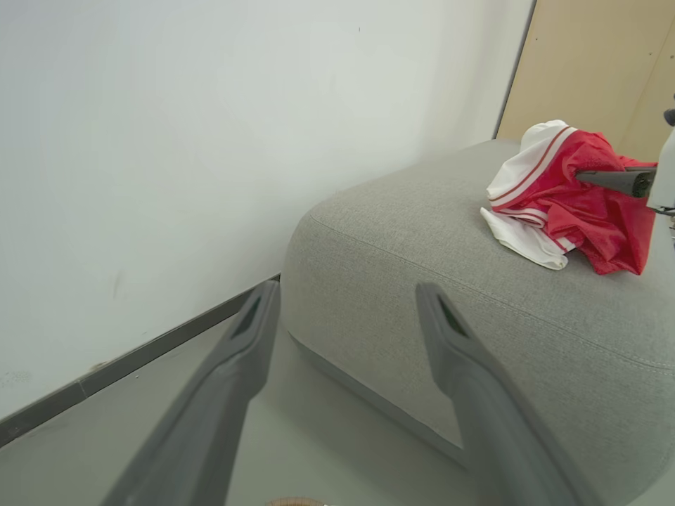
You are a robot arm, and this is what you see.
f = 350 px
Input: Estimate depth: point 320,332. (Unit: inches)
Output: Roughly 21.7 inches from the viewpoint.
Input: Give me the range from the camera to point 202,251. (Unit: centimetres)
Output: Around 69.3 centimetres.
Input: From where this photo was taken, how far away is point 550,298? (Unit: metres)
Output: Approximately 0.372 metres.
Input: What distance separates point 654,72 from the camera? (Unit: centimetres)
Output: Somewhere near 133.0 centimetres.
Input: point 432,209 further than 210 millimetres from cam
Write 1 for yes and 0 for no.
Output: 1
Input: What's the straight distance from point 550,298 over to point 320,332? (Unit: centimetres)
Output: That's roughly 32.9 centimetres.
